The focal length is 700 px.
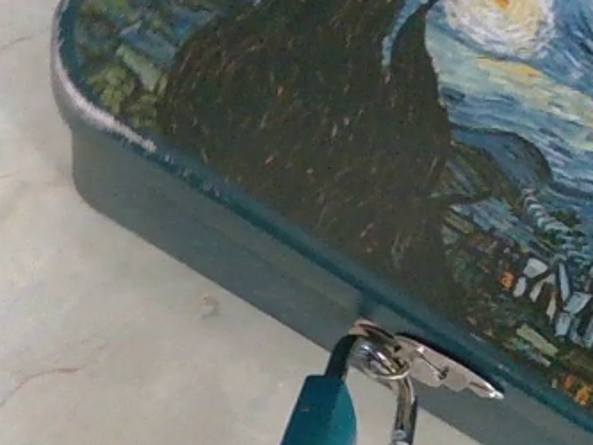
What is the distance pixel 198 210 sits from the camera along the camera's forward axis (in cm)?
11.8

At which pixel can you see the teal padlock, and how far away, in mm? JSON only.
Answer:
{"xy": [314, 438], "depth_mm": 106}

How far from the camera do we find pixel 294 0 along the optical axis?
0.118 m

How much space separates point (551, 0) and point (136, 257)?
10.9cm

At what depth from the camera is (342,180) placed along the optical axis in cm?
11.4

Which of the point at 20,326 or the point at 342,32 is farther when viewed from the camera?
the point at 20,326

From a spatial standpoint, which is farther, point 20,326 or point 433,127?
point 20,326

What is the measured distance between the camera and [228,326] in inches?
7.05

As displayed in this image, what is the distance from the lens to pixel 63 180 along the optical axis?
0.572 ft

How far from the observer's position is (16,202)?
0.558ft

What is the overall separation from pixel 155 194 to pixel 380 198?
4.2cm

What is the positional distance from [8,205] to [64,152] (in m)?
0.019

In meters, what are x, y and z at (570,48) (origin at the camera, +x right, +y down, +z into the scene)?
(0.050, -0.032, 0.133)

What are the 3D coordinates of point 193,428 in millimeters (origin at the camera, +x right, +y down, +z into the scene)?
(-26, 52, 171)

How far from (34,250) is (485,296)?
10.9 cm

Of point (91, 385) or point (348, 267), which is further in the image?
point (91, 385)

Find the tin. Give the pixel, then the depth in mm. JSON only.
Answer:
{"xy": [298, 56], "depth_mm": 116}

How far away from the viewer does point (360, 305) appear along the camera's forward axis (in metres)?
0.122

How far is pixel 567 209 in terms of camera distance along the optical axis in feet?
0.412
